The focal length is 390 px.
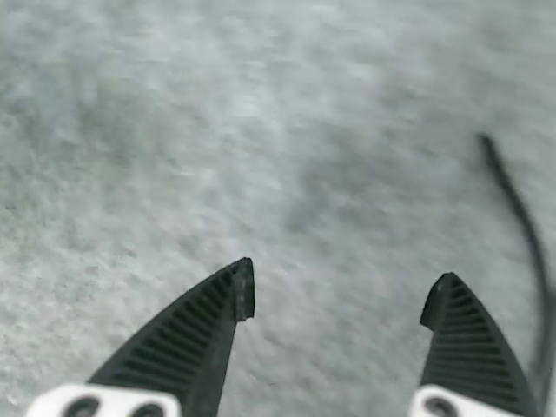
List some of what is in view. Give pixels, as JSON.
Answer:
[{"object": "single dark cable", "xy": [521, 218]}]

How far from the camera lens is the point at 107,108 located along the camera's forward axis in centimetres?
13.4

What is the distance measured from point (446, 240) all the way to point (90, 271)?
0.138 meters

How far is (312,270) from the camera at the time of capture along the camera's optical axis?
15.6 cm

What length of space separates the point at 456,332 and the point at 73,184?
129 millimetres

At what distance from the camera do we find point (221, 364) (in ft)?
0.325

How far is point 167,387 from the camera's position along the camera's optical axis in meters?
0.080

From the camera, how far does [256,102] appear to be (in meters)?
0.137

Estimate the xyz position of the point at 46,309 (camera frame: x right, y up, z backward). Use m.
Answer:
(-0.088, -0.041, -0.153)

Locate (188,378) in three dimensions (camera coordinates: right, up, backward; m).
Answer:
(-0.018, -0.037, -0.084)

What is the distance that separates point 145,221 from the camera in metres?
0.146

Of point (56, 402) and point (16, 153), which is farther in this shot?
point (16, 153)

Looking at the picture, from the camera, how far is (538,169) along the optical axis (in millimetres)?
149

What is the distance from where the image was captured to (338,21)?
0.131 m

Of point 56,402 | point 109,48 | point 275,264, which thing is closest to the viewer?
point 56,402

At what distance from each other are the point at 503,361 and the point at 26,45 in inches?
6.31

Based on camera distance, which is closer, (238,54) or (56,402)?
(56,402)

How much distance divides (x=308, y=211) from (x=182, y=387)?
0.270ft
